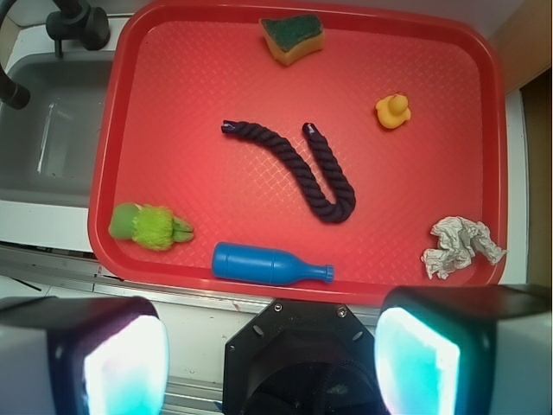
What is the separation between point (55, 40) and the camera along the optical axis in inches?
11.87

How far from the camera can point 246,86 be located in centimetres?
30.2

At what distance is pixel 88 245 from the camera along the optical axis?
0.971 feet

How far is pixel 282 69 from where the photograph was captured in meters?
0.30

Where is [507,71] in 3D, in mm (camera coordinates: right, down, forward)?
(255, -146, 267)

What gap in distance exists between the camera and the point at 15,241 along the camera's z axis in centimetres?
29.9

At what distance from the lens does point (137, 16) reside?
0.31 metres

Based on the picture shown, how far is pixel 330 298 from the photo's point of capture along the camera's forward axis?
0.26 metres

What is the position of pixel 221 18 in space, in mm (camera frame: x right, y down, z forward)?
(-46, -217, 309)

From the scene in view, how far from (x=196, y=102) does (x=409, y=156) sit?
0.23m

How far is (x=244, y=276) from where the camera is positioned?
0.26 metres

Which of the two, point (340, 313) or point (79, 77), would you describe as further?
point (79, 77)

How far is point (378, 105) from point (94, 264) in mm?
337

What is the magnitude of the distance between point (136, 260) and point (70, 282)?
0.08m

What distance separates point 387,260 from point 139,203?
0.26 metres

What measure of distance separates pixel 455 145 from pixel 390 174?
7.8 cm

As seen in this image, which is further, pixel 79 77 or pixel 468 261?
pixel 79 77

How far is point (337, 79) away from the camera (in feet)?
0.98

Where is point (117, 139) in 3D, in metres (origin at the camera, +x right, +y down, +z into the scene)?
(-0.154, -0.077, 0.298)

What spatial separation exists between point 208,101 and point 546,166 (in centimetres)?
35.9
